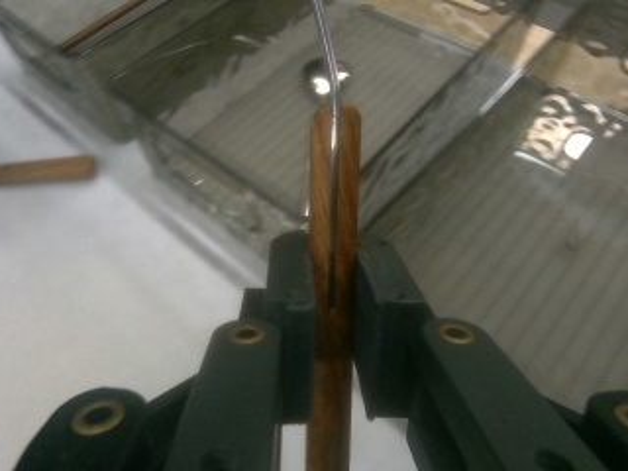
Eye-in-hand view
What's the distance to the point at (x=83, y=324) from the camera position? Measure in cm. Looks like 23.9 cm.
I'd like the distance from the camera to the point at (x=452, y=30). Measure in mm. It's 363 mm away.
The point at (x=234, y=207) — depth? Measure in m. The point at (x=234, y=207) sits about 0.227 m away.
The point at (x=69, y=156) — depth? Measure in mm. Maybe 307 mm.
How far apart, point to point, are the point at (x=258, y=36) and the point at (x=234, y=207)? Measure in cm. The distance is about 16.0 cm.
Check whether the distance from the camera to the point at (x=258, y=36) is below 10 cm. No
